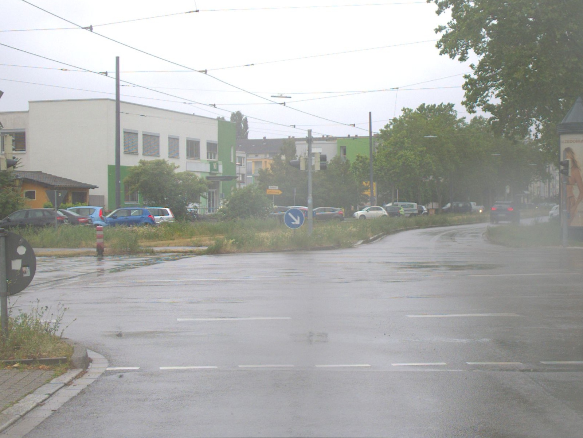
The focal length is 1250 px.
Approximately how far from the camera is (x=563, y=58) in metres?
49.1

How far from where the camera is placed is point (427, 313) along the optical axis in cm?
1623

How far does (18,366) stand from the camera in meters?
10.7

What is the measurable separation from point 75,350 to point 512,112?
4925 cm

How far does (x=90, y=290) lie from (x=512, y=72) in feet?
115

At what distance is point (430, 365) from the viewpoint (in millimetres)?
11242

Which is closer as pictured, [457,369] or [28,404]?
[28,404]

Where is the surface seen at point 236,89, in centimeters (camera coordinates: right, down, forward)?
(-160, -372, 3609)

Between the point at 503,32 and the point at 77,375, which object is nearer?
the point at 77,375

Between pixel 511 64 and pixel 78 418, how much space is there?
45.4 m

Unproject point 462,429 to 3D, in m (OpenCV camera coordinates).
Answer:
(1.12, 1.36, 8.18)

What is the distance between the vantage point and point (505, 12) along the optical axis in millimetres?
50791

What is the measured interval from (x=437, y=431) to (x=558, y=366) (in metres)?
3.52

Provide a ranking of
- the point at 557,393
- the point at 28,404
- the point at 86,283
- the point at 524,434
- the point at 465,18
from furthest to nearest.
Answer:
1. the point at 465,18
2. the point at 86,283
3. the point at 557,393
4. the point at 28,404
5. the point at 524,434

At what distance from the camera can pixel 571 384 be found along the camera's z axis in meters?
10.4

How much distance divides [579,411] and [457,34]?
1857 inches

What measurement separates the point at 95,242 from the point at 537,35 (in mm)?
19781

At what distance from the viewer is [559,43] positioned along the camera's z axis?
161 feet

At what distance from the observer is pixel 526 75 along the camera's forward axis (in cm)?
4877

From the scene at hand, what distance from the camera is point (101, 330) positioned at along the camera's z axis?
1428 cm

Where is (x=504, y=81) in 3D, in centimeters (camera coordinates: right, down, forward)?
(976, -625, 5719)

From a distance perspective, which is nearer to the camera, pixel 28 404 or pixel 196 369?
pixel 28 404

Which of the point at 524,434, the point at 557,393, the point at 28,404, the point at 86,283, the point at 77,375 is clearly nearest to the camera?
the point at 524,434
